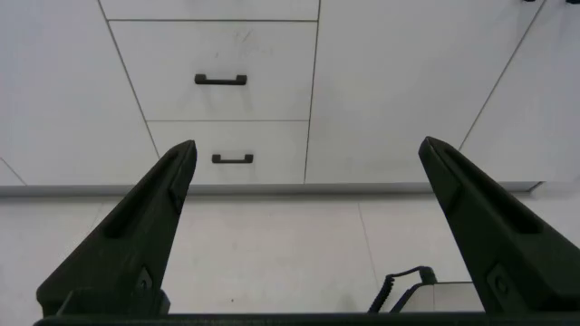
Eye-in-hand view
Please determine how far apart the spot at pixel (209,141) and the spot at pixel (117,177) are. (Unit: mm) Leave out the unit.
273
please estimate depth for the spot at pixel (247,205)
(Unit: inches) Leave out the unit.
34.6
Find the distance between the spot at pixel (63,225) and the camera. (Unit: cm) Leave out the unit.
81.0
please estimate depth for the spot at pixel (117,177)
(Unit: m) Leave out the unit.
0.757
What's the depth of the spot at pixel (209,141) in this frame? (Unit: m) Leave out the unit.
0.699
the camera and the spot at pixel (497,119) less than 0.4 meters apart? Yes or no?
no
